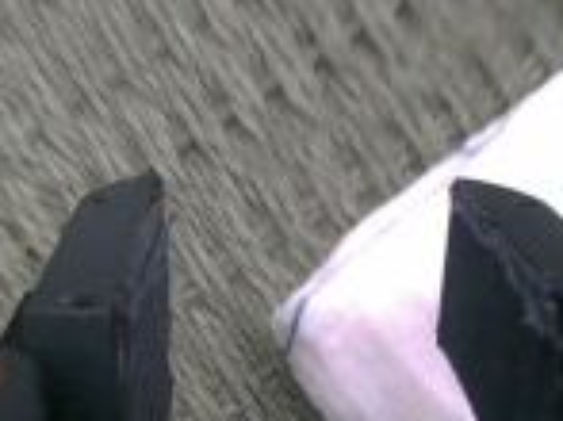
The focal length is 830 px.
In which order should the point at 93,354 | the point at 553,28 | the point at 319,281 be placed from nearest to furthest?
the point at 93,354 < the point at 319,281 < the point at 553,28

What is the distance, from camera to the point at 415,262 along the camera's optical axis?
0.14 metres

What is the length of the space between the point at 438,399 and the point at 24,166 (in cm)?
9.6

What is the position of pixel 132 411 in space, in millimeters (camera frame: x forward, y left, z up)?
(80, 15, -20)

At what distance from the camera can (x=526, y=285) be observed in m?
0.09

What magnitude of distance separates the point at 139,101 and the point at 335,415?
75 millimetres

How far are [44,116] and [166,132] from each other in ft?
0.09

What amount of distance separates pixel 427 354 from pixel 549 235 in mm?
50

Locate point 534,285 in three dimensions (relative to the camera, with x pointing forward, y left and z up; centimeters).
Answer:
(8.6, -2.6, -0.8)

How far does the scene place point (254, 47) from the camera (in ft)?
0.56

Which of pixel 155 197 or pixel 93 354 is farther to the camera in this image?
pixel 155 197

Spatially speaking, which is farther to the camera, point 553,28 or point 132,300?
point 553,28

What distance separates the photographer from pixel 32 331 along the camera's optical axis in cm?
7.6

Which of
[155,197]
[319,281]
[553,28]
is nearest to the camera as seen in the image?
[155,197]

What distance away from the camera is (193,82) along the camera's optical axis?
17.1 cm

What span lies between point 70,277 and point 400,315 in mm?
71

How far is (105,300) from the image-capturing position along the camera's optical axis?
3.08 inches

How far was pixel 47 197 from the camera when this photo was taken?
171 millimetres

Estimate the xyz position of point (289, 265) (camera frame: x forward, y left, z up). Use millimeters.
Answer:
(165, -1, -11)

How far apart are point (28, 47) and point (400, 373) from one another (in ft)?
0.34

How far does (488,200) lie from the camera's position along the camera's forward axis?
0.10m

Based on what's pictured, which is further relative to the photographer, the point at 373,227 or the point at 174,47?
the point at 174,47

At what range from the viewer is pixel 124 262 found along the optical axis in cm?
8.6
